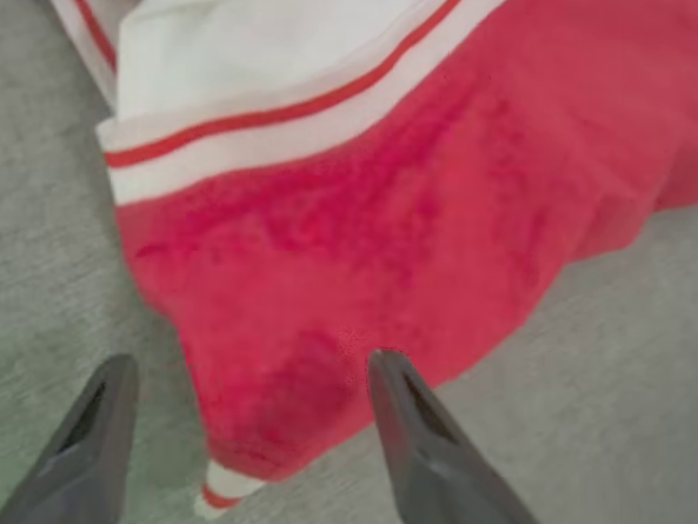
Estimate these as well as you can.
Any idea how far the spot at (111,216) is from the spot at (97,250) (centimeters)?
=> 0.9
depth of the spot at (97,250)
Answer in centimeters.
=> 12.3
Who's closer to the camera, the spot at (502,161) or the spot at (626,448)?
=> spot at (502,161)
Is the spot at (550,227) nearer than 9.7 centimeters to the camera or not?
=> No
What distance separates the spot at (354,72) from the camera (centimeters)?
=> 13.5
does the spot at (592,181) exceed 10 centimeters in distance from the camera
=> Yes
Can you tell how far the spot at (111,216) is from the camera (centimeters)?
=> 12.6
